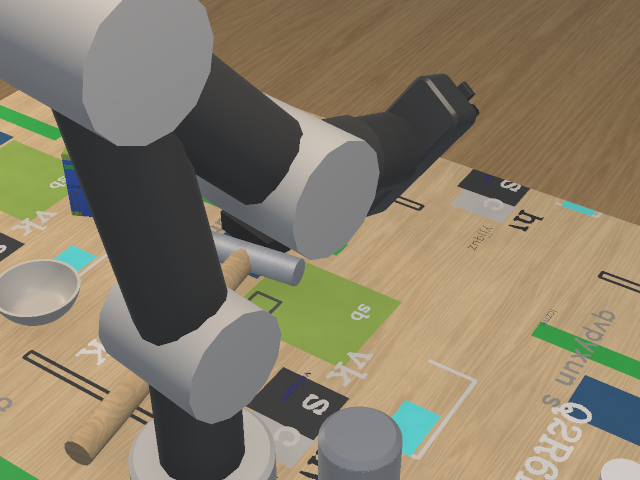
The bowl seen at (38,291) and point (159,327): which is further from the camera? the bowl seen at (38,291)
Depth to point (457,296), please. about 95.9 centimetres
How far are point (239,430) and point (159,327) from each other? about 13.4 centimetres
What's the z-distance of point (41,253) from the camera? about 100.8 centimetres
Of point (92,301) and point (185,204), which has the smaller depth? point (185,204)
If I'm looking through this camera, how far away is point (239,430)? about 74.2 centimetres
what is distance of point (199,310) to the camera about 64.1 centimetres
